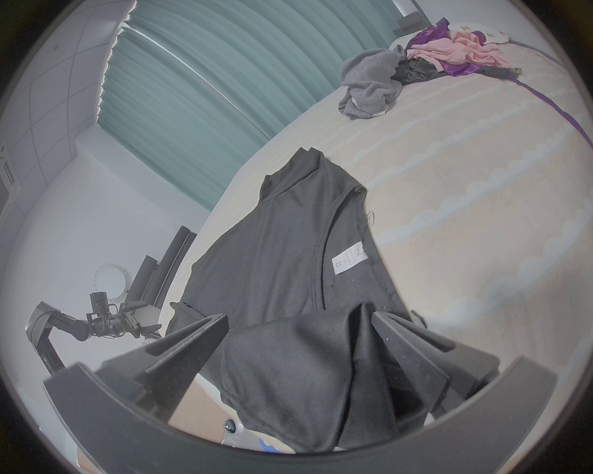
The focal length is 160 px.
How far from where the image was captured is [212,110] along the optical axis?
1.288 metres

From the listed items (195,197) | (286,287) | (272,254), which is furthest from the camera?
(195,197)

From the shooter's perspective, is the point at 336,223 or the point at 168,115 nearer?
the point at 336,223

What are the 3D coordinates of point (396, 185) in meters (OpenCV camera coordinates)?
(0.107, -0.055, 0.149)

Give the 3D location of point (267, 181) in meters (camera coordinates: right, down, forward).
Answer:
(-0.070, -0.138, 0.383)

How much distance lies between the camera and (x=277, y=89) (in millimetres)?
1102

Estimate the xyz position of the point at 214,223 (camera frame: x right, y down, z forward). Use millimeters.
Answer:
(-391, -65, 714)

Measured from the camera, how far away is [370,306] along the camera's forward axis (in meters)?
0.104

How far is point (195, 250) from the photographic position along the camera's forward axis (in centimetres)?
70.3

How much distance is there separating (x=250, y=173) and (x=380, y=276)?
84.5 cm

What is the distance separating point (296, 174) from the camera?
30.4 cm

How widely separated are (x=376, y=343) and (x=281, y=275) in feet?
0.411

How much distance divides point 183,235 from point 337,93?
2431mm

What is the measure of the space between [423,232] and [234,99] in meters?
1.849

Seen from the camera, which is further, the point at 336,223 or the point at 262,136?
the point at 262,136

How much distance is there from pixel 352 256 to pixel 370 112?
30.6 centimetres

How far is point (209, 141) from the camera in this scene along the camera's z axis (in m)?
1.587

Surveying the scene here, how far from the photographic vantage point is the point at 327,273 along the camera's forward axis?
0.487ft

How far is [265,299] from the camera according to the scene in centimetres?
18.0

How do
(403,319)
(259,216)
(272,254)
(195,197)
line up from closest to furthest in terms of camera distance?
(403,319)
(272,254)
(259,216)
(195,197)

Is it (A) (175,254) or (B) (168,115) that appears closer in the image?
(B) (168,115)

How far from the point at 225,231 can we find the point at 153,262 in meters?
2.046

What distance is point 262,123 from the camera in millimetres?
1379
